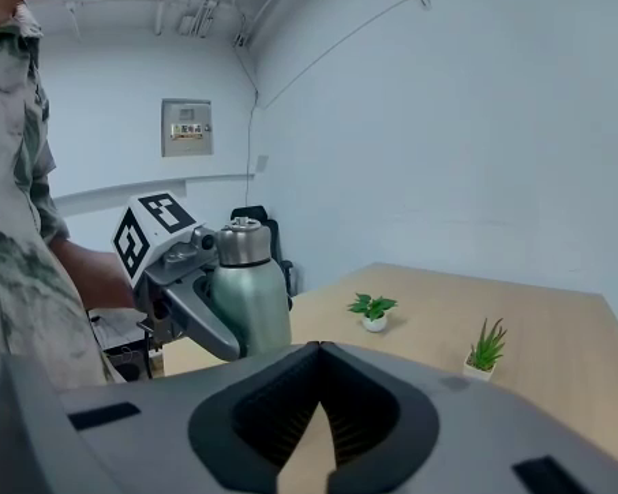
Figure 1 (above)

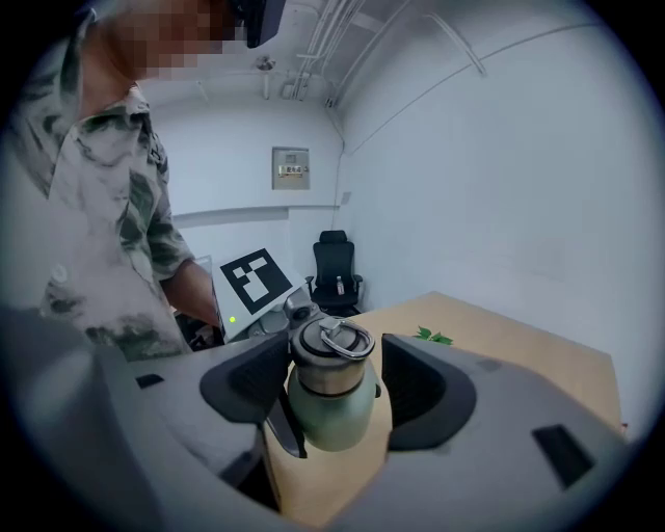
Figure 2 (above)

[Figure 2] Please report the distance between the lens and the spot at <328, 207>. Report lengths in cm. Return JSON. {"estimate_cm": 207.5}
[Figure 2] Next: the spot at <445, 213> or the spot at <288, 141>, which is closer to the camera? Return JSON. {"estimate": "spot at <445, 213>"}
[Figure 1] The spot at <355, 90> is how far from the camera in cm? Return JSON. {"estimate_cm": 104.4}
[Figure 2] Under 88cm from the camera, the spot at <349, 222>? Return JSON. {"estimate": false}
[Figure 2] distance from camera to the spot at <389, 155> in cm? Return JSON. {"estimate_cm": 122.6}
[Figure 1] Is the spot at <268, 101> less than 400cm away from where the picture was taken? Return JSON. {"estimate": true}
